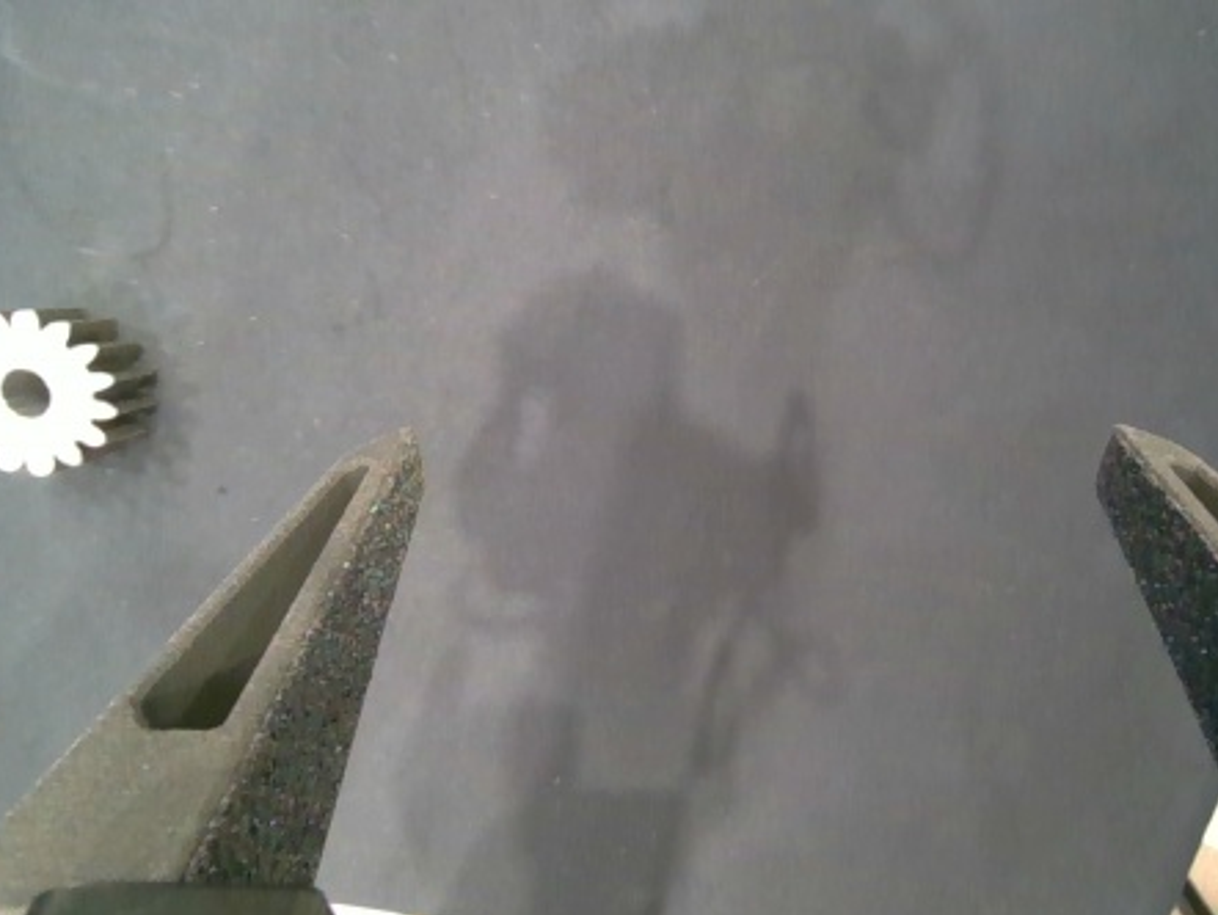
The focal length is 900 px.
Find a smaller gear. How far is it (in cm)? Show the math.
Position in the image: (45, 389)
Edges: (45, 310), (45, 475)
Apparent span = 475 - 310 = 165 px
True span ≈ 5.1 cm
Distance from the camera = focal length * true span / apparent span = 900 * 5.1 / 165 = 27.8 cm
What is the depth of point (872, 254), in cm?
31.9
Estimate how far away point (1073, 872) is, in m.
0.388
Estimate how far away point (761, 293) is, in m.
0.317
